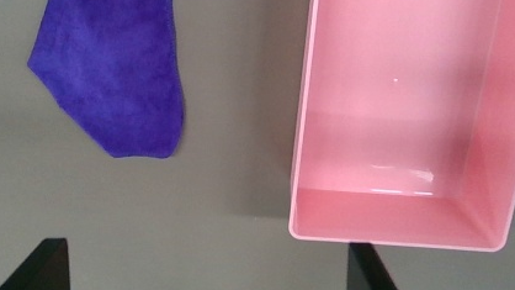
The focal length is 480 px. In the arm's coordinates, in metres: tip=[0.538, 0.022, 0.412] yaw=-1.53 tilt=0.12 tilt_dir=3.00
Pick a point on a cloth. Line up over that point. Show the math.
Cloth: pixel (115, 49)
Spot straight below the gripper: (239, 46)
Offset right in the picture ≈ -0.145 m
Offset up in the picture ≈ -0.001 m
Picture right, in the arm's axes = (cos(yaw), sin(yaw)) = (cos(-1.53), sin(-1.53)) = (0.041, -0.999)
Picture up, in the arm's axes = (-sin(yaw), cos(yaw)) = (0.999, 0.041)
Move = offset right × picture right + offset up × picture up = -0.145 × (0.041, -0.999) + (-0.001) × (0.999, 0.041) = (-0.007, 0.145) m
Target = tip + move = (0.538, 0.022) + (-0.007, 0.145) = (0.531, 0.167) m
Length of the move = √((-0.007)² + 0.145²) = 0.145 m
Lined up before moving (within 0.02 m)? 0.145 ≥ 0.02, so no
